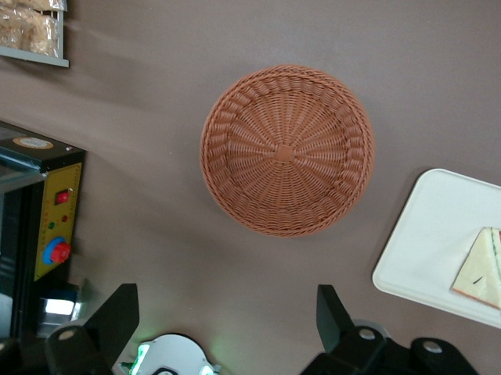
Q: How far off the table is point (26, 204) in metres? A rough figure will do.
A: Measured up from the table, point (26, 204) is at 0.13m.
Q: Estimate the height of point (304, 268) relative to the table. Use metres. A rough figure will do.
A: Relative to the table, the height of point (304, 268) is 0.00m.
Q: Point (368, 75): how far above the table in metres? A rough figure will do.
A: Relative to the table, the height of point (368, 75) is 0.00m.
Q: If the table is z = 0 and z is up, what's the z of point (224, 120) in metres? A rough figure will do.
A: Point (224, 120) is 0.03m above the table.
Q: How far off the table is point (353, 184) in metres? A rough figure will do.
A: Point (353, 184) is 0.05m above the table.
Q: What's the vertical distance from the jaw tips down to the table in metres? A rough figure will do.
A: The fingertips are 0.43m off the table.
